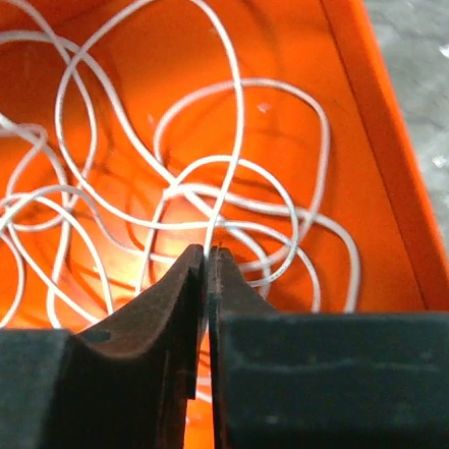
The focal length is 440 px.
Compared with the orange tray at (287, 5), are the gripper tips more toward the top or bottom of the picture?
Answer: bottom
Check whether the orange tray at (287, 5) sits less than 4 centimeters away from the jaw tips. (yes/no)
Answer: no
